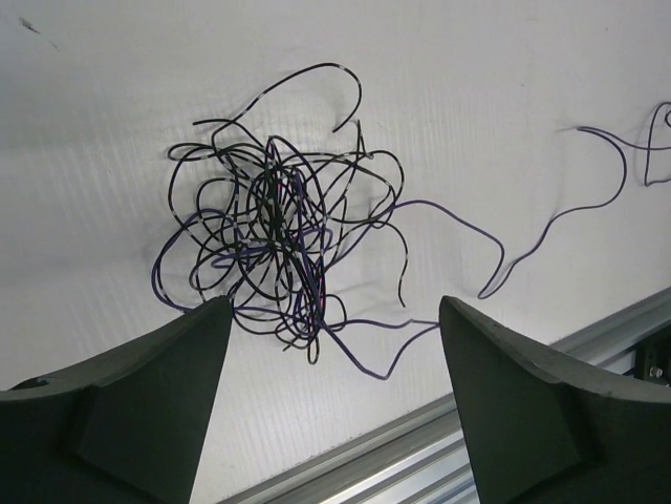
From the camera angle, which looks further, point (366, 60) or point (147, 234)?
point (366, 60)

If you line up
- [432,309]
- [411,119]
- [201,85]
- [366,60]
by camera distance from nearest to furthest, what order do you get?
[201,85]
[366,60]
[411,119]
[432,309]

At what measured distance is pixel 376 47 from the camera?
0.781ft

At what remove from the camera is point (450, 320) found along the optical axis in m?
0.137

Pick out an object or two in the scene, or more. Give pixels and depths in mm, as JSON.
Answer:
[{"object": "aluminium rail", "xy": [428, 424], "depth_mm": 332}]

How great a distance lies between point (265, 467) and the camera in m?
0.275

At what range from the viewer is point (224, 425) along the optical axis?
0.836 feet

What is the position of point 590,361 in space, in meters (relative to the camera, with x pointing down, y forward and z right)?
(0.097, 0.406, 0.273)

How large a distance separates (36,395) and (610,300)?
46.8 centimetres

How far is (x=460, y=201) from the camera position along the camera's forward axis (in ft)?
0.949

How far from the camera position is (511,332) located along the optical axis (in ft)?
0.341

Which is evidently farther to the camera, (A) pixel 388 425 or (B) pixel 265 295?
(A) pixel 388 425

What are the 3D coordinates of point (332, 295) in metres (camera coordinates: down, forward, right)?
(0.019, 0.264, 0.005)

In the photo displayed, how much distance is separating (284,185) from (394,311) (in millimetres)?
120

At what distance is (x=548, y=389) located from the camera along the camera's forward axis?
0.236 ft

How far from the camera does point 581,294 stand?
0.373 m

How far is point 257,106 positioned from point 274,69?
0.022m

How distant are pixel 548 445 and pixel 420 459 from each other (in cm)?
29.5
